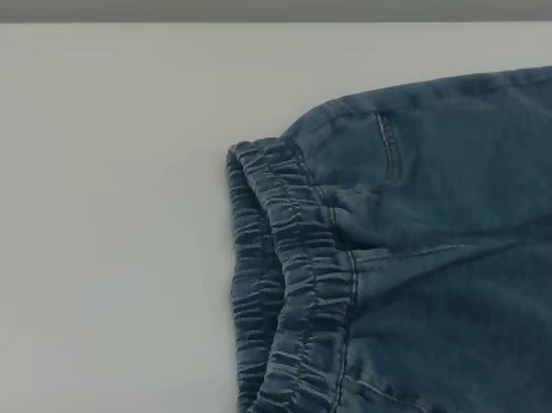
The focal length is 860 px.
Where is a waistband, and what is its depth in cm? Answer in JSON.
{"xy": [294, 278], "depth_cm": 51.9}
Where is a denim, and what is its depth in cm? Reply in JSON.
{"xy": [524, 264], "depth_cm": 55.5}
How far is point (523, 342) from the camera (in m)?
0.521
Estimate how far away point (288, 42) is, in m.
0.690
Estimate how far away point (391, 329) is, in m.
0.513
